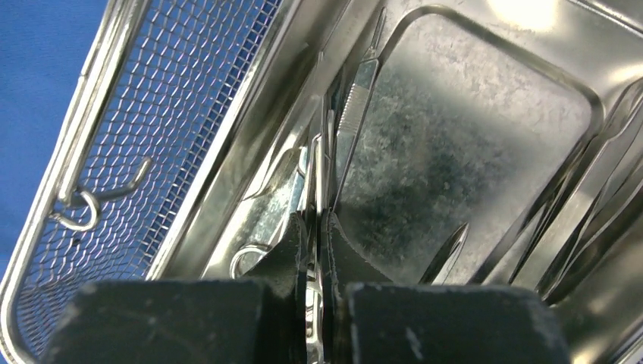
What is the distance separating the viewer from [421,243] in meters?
0.151

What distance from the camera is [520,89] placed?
13.4 cm

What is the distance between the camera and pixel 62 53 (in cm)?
17.8

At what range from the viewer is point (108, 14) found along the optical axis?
0.098 metres

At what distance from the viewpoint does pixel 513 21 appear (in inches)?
5.15

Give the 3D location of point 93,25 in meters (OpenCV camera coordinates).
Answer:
(-0.120, -0.083, 0.172)

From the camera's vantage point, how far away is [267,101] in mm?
145

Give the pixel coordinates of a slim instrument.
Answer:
[319, 171]

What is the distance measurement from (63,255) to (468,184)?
174mm

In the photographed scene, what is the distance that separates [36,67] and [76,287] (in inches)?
5.00

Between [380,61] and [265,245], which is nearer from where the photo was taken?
[380,61]

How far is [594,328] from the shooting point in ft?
0.389

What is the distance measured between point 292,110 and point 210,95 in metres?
0.041

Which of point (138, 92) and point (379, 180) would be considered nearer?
point (138, 92)

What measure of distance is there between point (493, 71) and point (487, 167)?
40 millimetres

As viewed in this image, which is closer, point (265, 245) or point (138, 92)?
point (138, 92)

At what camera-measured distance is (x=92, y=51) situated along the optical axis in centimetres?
10.1

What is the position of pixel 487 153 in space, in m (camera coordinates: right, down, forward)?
(0.072, -0.013, 0.140)
